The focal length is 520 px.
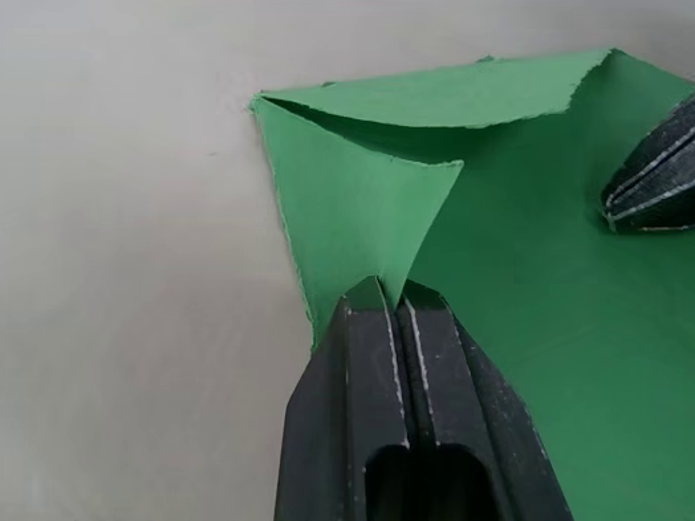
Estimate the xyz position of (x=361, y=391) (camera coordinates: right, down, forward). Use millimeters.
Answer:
(2, 16, 62)

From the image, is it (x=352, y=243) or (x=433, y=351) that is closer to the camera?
(x=433, y=351)

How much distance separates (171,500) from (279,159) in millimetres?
81

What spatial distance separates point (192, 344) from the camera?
4.51 inches

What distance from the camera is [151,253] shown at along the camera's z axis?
125 millimetres

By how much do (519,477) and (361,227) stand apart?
58mm

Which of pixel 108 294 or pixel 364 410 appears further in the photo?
pixel 108 294

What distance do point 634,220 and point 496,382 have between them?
82 mm

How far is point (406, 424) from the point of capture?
2.38 inches

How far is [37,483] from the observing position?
99mm

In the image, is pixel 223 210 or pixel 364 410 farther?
pixel 223 210

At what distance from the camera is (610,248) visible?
5.06 inches

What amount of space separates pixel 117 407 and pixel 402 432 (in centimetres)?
7.3

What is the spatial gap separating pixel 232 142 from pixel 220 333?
54mm

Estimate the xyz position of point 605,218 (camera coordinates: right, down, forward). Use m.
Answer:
(0.064, -0.011, 0.130)

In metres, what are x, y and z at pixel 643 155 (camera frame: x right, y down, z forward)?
(0.070, -0.025, 0.123)

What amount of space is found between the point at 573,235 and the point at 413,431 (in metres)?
0.09

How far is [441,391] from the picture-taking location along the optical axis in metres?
0.06

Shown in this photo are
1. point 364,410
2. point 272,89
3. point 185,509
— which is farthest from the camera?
point 272,89

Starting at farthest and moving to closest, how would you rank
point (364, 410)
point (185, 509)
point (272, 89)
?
point (272, 89) → point (185, 509) → point (364, 410)

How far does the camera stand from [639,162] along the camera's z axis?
124mm

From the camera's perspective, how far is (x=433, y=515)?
62 millimetres

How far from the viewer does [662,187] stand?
119 millimetres
